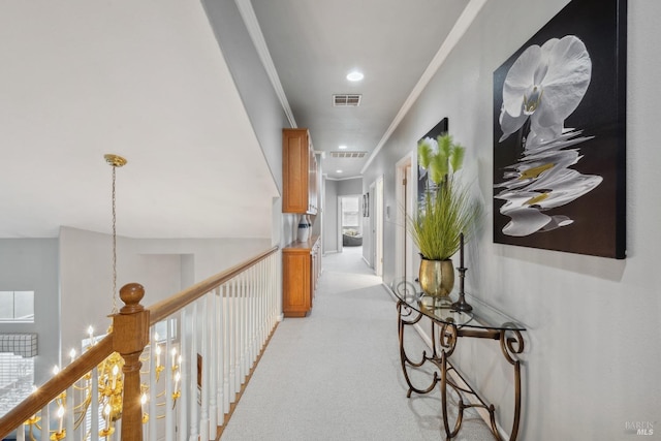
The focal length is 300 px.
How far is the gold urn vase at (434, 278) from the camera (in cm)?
175.1
